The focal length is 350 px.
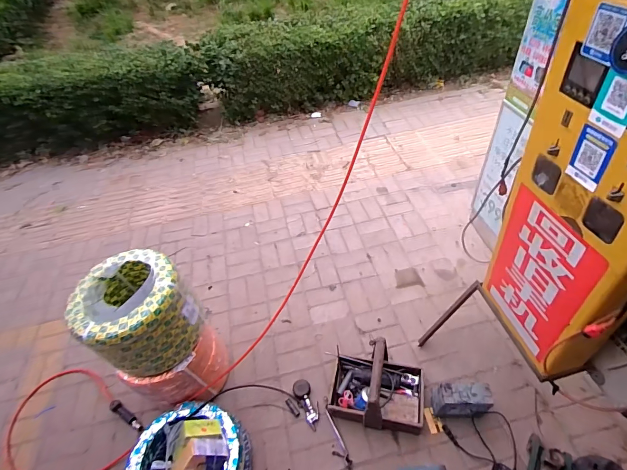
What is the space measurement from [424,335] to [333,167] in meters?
1.389

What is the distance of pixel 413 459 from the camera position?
1.227m

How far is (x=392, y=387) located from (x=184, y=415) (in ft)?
2.493

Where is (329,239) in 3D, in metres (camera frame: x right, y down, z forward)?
(0.092, 0.023, 2.004)

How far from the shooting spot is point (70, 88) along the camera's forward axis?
222.3 cm

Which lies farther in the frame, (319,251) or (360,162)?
(360,162)

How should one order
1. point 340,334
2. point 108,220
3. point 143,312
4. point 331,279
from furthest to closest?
point 108,220 > point 331,279 > point 340,334 > point 143,312

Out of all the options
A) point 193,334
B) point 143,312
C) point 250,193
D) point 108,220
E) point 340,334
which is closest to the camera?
point 143,312

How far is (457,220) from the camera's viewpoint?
2025 mm

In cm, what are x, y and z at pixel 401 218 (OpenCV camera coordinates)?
(53.6, -10.3, 211.9)

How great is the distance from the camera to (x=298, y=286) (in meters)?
1.801

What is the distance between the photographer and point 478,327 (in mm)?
1567

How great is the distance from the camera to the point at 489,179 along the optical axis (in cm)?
137.6

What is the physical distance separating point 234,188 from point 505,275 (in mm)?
1759

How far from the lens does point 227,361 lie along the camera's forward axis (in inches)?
56.03

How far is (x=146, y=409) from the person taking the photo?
1429 mm

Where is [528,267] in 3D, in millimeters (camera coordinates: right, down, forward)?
(627, 95, 1010)

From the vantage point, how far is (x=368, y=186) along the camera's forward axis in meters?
2.326

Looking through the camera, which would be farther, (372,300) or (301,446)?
(372,300)

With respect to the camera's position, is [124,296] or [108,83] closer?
[124,296]

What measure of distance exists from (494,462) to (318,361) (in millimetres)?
712

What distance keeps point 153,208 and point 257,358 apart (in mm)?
1263

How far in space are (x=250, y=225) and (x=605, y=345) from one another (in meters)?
1.730
